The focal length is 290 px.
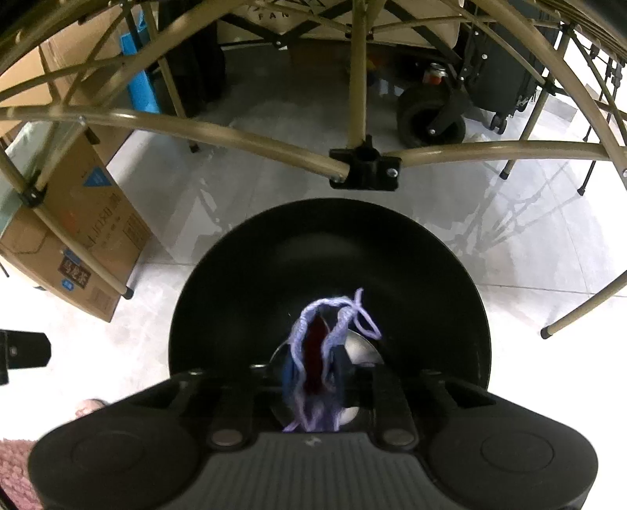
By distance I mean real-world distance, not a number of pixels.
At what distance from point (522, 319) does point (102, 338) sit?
0.808m

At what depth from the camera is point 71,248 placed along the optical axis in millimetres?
319

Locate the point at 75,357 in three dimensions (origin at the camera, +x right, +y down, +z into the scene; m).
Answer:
(-0.492, 0.151, 0.431)

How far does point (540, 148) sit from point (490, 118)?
874 millimetres

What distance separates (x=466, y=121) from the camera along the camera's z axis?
2.360 feet

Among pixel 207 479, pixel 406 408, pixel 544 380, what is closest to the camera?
pixel 207 479

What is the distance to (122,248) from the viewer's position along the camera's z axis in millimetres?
470

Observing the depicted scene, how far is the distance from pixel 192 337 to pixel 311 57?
114.4cm

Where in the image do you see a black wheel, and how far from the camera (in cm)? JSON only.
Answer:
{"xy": [427, 113], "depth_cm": 54.0}

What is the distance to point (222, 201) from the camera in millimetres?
581

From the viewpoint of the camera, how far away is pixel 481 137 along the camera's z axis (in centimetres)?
60.2

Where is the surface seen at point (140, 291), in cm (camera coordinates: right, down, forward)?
(-34.1, 1.5, 49.4)

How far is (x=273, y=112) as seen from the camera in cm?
73.4

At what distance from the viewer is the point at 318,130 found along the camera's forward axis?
0.684 metres

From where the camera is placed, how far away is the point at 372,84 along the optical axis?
0.801m

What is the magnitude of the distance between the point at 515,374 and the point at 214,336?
0.485 meters

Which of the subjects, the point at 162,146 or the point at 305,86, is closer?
the point at 162,146

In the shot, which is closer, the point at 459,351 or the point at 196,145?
the point at 459,351

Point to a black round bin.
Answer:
(329, 251)
